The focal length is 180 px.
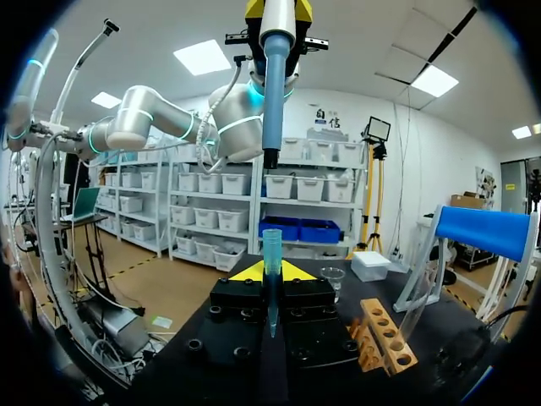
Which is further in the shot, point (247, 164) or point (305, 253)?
point (247, 164)

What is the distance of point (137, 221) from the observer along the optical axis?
2.491m

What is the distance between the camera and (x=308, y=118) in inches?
91.49

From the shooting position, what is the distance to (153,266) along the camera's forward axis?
69.61 inches

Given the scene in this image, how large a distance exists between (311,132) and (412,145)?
1.706 meters

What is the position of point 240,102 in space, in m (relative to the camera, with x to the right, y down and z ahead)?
(-0.070, -0.197, 0.331)

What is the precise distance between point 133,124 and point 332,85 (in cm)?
262.0

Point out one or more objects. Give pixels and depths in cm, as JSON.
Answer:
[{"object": "pipette", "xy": [276, 76], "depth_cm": 8.2}]

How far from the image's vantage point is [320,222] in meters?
2.200

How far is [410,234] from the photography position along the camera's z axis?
2121mm

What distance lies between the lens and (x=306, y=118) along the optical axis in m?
2.328

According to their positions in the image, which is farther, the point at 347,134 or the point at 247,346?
the point at 347,134

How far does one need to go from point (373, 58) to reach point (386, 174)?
1591 millimetres

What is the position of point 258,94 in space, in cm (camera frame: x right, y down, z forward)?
(-3.4, -22.1, 33.8)

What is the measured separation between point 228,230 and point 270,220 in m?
0.550

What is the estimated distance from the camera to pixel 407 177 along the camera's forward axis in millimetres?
2134

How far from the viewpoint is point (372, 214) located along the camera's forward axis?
2177 millimetres

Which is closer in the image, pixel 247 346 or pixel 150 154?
pixel 247 346
